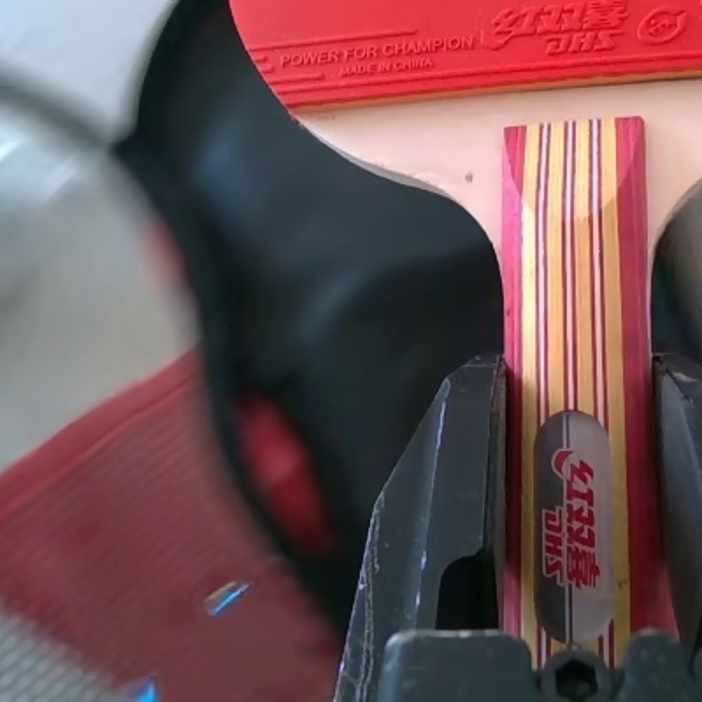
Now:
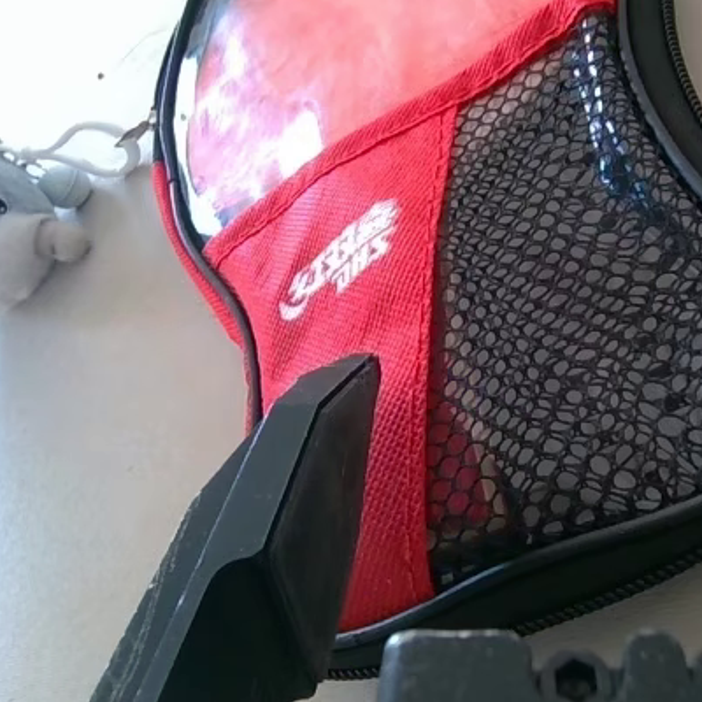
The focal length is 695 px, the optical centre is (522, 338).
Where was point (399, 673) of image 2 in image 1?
on the gripper
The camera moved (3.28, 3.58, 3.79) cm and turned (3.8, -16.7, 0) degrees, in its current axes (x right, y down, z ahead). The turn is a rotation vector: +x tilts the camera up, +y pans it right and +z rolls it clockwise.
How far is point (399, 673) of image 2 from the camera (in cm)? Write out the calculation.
Match in image 1: it moves with the camera, so can't triangulate
Depth ≈ 5.9 cm
